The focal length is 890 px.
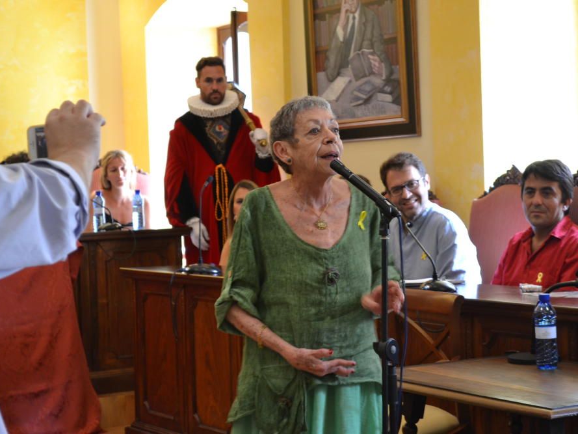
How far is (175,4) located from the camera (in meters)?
7.88

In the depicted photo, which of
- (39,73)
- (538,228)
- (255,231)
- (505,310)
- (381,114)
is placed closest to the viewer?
(255,231)

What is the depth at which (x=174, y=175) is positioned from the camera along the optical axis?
18.1 feet

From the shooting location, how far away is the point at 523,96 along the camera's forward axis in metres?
5.24

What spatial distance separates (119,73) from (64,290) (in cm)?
415

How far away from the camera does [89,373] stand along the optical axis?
199 inches

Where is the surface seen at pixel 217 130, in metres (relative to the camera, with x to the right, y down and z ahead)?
(-0.45, -0.54, 5.55)

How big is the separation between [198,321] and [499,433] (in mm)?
1689

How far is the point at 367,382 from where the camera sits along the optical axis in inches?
88.7

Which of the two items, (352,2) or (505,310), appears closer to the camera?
(505,310)

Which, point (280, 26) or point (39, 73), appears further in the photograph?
point (39, 73)

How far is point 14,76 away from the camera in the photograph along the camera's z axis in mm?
7954

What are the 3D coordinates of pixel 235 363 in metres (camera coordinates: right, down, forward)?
(-0.24, 0.65, 3.97)

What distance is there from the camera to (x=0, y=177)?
1072 millimetres

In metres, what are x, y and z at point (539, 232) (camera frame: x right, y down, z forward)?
(1.05, 0.07, 3.75)

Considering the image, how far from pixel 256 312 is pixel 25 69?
251 inches

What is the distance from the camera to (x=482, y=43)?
5.14 m

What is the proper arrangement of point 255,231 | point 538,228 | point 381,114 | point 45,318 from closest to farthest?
1. point 255,231
2. point 538,228
3. point 45,318
4. point 381,114

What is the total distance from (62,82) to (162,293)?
13.9 feet

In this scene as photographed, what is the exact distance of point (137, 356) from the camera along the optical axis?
4735mm

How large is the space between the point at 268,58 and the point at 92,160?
5.45 metres

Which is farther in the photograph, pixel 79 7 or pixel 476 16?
pixel 79 7

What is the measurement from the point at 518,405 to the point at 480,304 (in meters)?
0.86
